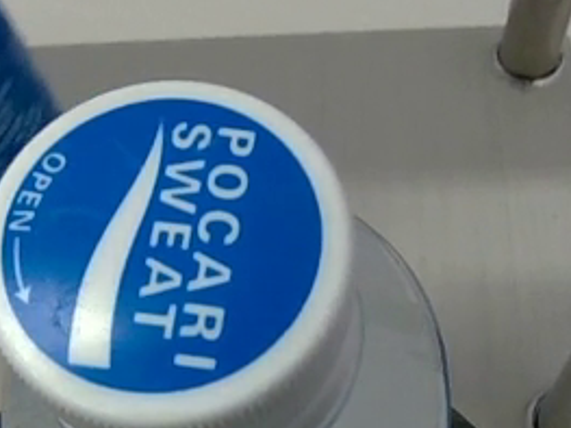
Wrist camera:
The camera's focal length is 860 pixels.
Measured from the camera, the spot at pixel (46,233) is 0.073 meters away.
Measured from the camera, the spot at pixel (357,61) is 0.374 meters away.
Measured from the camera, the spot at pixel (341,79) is 0.370 meters away.
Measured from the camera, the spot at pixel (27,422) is 0.101 meters away.
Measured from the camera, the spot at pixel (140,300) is 0.069 meters away.
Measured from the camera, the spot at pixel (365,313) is 0.104 meters away.
